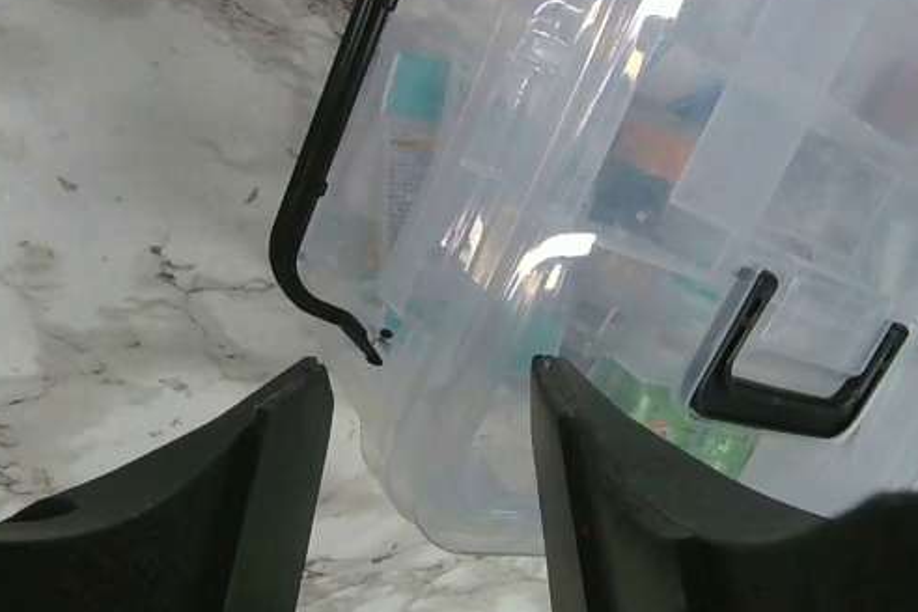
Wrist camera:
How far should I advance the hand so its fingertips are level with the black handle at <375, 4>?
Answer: Roughly 0.076m
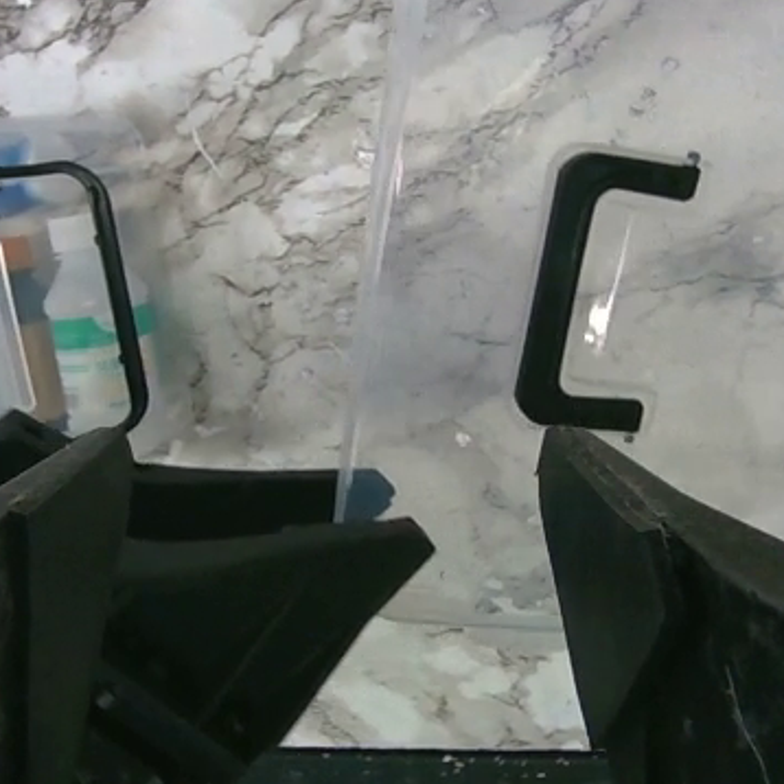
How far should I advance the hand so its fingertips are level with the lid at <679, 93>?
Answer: Roughly 0.176m
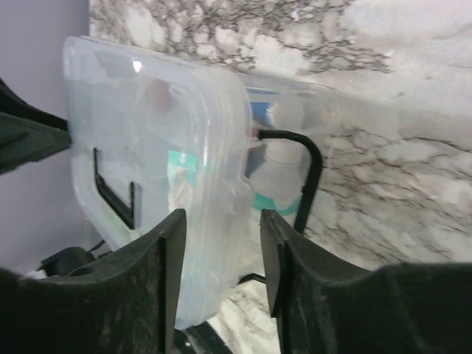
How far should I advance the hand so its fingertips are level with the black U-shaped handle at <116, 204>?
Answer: Roughly 0.047m
